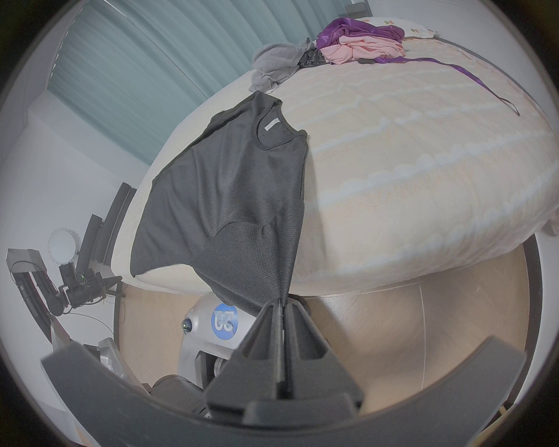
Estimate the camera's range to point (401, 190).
11.2 cm
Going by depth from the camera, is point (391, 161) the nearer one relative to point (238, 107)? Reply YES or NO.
YES
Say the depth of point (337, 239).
13.0 cm
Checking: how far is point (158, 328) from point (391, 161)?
150.0 cm
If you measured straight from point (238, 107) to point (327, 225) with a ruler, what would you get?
42.1 cm
